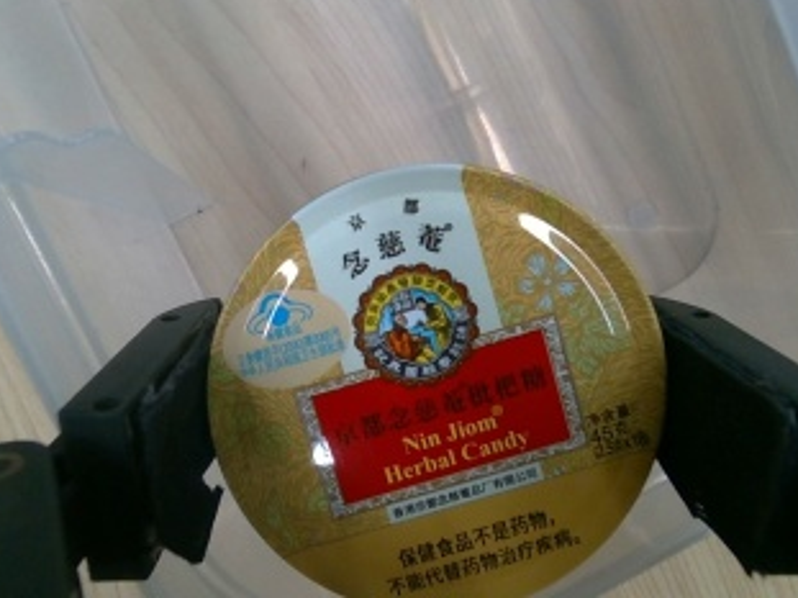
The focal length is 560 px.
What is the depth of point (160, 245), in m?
0.176
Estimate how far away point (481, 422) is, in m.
0.080
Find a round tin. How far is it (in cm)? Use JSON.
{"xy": [437, 358], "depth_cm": 8.0}
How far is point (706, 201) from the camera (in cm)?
19.5
